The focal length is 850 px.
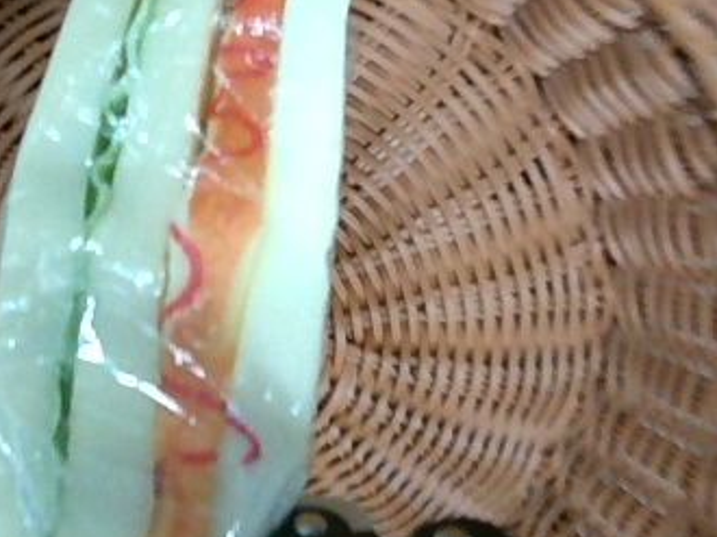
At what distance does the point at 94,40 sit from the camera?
0.464ft

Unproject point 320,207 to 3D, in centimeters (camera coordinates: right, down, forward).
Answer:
(-0.6, -1.0, 13.3)

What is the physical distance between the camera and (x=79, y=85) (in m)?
0.138

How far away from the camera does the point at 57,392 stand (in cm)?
12.0

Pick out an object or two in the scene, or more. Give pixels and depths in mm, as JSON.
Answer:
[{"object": "basket", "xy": [583, 227], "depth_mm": 234}, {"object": "sandwich", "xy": [168, 314], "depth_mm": 125}]

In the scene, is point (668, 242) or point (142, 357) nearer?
point (142, 357)

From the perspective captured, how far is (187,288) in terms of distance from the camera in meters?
0.127

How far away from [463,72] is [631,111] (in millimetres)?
42

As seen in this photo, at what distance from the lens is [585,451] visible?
0.833 ft

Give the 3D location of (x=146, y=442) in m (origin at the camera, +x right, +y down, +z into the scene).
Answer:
(-0.030, 0.024, 0.117)

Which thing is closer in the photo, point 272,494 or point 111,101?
point 272,494

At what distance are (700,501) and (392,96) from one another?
12.5 cm

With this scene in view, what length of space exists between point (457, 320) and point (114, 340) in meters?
0.136

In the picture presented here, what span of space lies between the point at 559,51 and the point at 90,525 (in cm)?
15.3

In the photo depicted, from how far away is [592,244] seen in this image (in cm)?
23.5

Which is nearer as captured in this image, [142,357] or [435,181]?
[142,357]

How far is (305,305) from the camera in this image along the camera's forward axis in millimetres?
126

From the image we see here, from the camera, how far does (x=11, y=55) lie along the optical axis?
21.8 cm
